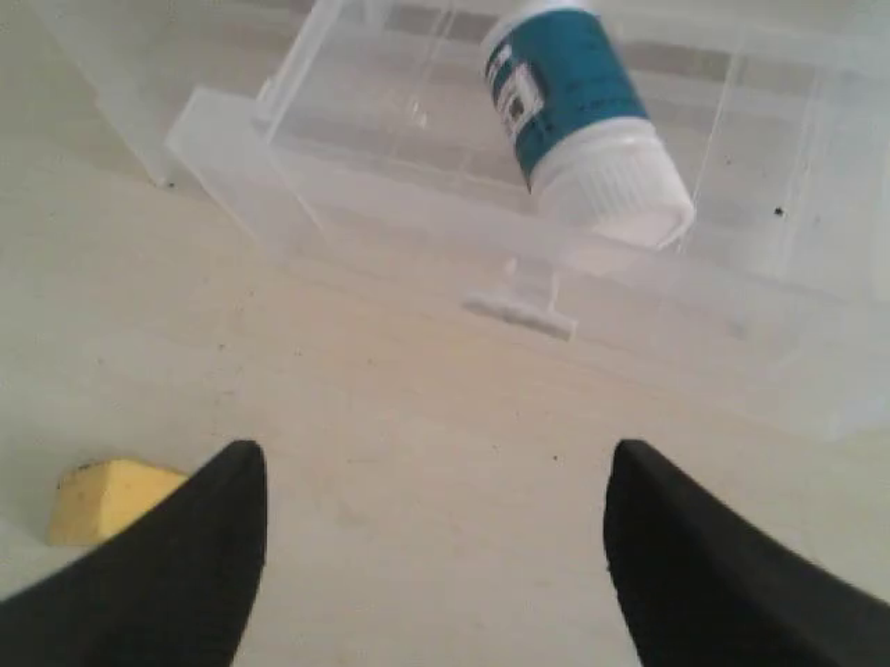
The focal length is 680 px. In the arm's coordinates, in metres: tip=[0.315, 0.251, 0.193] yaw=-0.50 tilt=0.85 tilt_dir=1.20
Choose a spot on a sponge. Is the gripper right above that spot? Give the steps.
Sponge: at (104, 499)
Spot straight below the gripper: (497, 596)
Error right in the picture ≈ -0.169 m
Error up in the picture ≈ 0.035 m
Picture right, in the arm's axes = (cos(yaw), sin(yaw)) = (cos(-0.50), sin(-0.50)) = (0.878, -0.479)
Picture up, in the arm's axes = (-sin(yaw), cos(yaw)) = (0.479, 0.878)
Move = error right × picture right + error up × picture up = -0.169 × (0.878, -0.479) + 0.035 × (0.479, 0.878) = (-0.132, 0.112) m
Target = tip + move = (0.315, 0.251) + (-0.132, 0.112) = (0.183, 0.363) m
Length of the move = √((-0.132)² + 0.112²) = 0.173 m
Lined up (within 0.02 m)? 0.173 ≥ 0.02, so no
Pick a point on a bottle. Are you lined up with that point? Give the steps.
Bottle: at (586, 120)
Spot straight below the gripper: (497, 596)
Error right in the picture ≈ 0.043 m
Error up in the picture ≈ 0.147 m
Picture right, in the arm's axes = (cos(yaw), sin(yaw)) = (cos(-0.50), sin(-0.50)) = (0.878, -0.479)
Picture up, in the arm's axes = (-sin(yaw), cos(yaw)) = (0.479, 0.878)
Move = error right × picture right + error up × picture up = 0.043 × (0.878, -0.479) + 0.147 × (0.479, 0.878) = (0.108, 0.108) m
Target = tip + move = (0.315, 0.251) + (0.108, 0.108) = (0.423, 0.359) m
Length of the move = √(0.108² + 0.108²) = 0.153 m
Lined up (within 0.02 m)? 0.153 ≥ 0.02, so no
